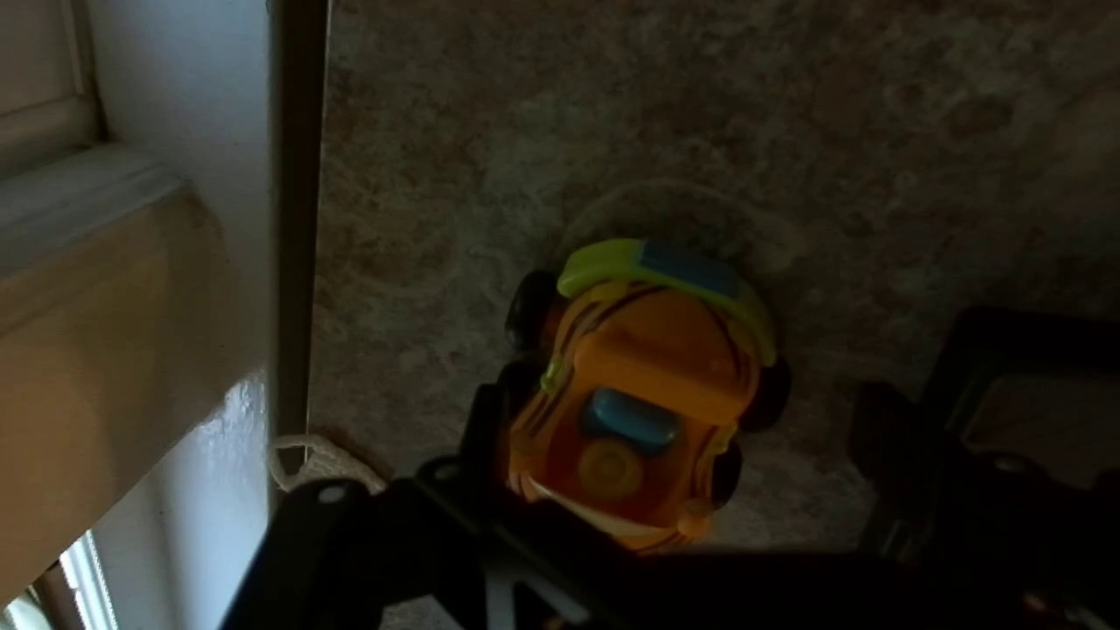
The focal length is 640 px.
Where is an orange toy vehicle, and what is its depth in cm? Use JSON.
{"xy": [651, 374], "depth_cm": 17.6}
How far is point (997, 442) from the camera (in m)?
0.225
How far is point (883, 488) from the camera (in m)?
0.146
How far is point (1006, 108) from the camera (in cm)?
17.7
